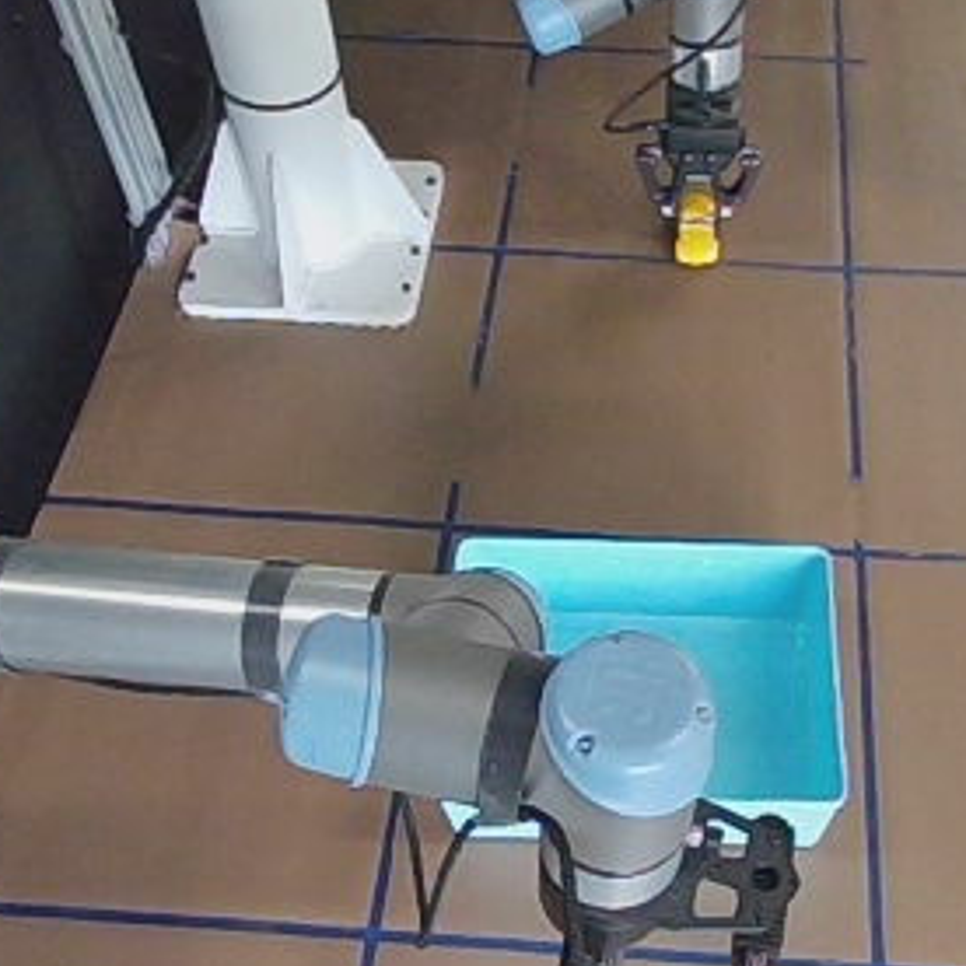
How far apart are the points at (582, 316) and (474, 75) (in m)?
0.47
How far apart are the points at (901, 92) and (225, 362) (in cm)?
91.2
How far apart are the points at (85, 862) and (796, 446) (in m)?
0.76
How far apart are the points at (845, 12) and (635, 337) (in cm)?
69.2
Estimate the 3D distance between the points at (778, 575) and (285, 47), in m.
0.69
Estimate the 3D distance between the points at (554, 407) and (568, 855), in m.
0.79
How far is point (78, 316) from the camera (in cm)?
154.6
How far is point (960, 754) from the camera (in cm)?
111.7
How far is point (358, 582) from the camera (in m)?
0.71
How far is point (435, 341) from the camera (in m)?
1.40
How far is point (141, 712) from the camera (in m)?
1.14
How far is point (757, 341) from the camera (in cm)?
139.7
